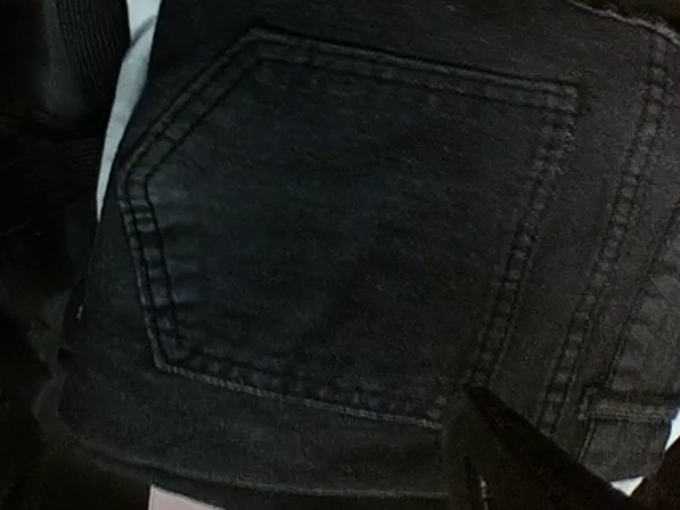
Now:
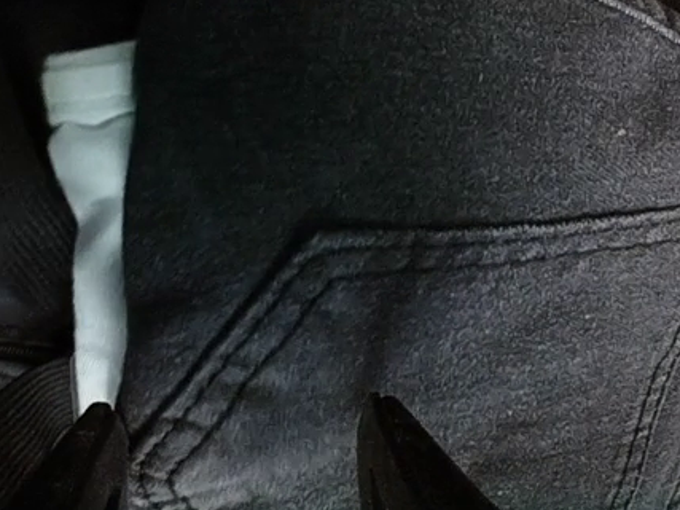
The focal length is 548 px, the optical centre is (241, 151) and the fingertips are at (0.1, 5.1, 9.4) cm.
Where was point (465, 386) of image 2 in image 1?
[351, 177]
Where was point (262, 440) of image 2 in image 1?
[208, 165]
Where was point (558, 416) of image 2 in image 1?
[428, 234]
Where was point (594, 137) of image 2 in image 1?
[430, 7]
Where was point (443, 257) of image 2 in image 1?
[328, 61]
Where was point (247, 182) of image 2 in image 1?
out of view
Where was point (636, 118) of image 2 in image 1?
[468, 4]
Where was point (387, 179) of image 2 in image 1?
[296, 6]
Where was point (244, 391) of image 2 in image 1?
[201, 121]
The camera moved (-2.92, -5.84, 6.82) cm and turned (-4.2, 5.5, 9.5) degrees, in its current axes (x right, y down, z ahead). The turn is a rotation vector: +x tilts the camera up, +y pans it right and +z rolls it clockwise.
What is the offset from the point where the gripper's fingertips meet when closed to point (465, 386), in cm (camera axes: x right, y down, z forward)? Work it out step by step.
Match in image 1: (351, 177)
Lens distortion: too large to triangulate
Depth by eye ≈ 9.6 cm
Right of the camera ≈ 4.4 cm
Down from the camera ≈ 4.6 cm
From the fingertips = (right, down, depth) − fingertips = (4.4, 4.6, 9.6) − (0.1, 5.1, 9.4) = (4.3, -0.5, 0.2) cm
Would closing now pinch that exact spot? maybe
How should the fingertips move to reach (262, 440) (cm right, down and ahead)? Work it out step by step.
Match in image 1: (208, 165)
Lens distortion: too large to triangulate
Depth by eye ≈ 9.0 cm
Right of the camera ≈ 0.4 cm
Down from the camera ≈ 5.2 cm
From the fingertips = (right, down, depth) − fingertips = (0.4, 5.2, 9.0) − (0.1, 5.1, 9.4) = (0.3, 0.1, -0.4) cm
Would closing now pinch that exact spot? yes
